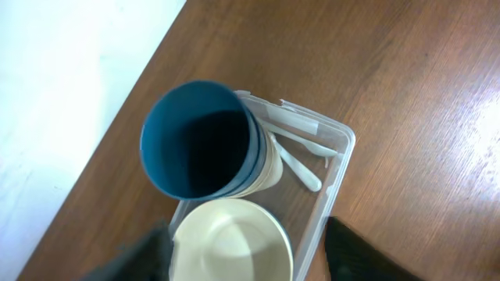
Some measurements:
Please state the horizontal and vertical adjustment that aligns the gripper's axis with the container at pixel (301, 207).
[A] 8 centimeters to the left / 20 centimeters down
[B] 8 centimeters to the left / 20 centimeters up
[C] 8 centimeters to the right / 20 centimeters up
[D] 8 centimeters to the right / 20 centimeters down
D
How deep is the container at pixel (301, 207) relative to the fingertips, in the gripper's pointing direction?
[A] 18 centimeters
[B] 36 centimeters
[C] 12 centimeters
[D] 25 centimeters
D
